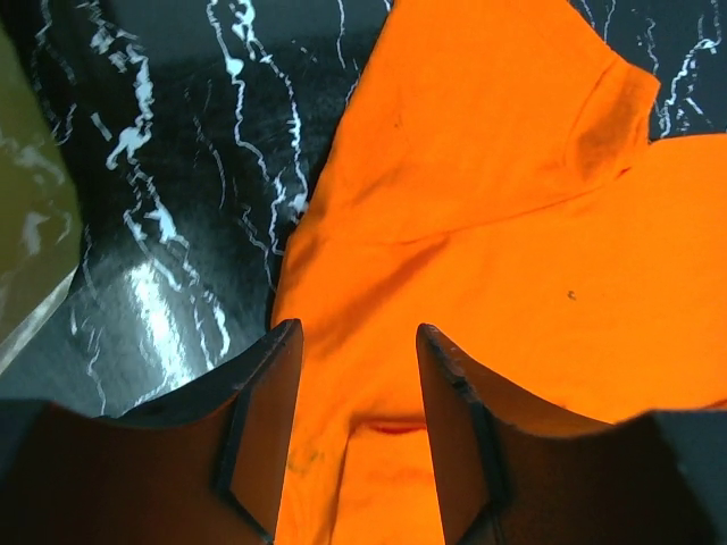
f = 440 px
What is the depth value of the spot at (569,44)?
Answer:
244 mm, roughly.
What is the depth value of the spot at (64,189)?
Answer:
176 mm, roughly.
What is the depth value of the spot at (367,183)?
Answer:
226 mm, roughly.
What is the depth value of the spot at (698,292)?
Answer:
328 mm, roughly.
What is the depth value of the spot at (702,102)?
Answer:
287 mm, roughly.
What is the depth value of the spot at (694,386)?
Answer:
353 mm, roughly.
